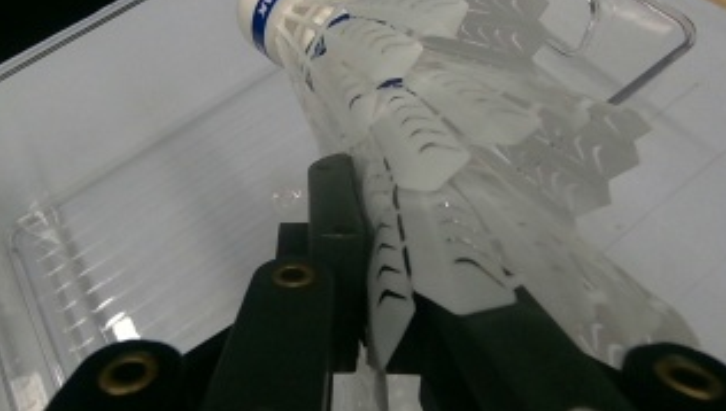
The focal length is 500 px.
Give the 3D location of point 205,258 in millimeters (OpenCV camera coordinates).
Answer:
(-72, 24, 223)

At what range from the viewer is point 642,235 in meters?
0.218

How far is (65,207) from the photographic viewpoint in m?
0.241

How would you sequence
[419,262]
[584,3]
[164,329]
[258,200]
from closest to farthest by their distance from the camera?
1. [419,262]
2. [164,329]
3. [258,200]
4. [584,3]

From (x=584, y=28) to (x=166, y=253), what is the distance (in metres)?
0.244

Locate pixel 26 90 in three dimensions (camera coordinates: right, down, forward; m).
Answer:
(-0.205, -0.070, 0.283)

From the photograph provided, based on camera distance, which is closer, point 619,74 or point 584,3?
point 619,74

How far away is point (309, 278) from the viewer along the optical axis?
0.237 feet

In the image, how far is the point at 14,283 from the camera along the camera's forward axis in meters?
0.225

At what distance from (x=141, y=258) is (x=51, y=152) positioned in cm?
9.4

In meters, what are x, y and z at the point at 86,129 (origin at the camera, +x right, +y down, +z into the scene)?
(-0.156, -0.042, 0.266)

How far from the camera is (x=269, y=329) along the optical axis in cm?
6.2

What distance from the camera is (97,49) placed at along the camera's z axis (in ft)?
0.968

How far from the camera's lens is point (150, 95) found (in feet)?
0.897

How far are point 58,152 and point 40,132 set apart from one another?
0.074ft

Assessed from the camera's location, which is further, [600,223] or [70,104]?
[70,104]

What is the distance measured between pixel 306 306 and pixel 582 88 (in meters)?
0.231

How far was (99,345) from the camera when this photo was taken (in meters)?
0.208

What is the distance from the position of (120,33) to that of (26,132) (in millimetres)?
84

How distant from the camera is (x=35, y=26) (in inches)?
12.80

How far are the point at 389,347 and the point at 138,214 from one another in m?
0.198

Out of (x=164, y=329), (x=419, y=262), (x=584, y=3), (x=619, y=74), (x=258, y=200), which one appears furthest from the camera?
(x=584, y=3)

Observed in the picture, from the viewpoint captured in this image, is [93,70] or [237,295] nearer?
[237,295]
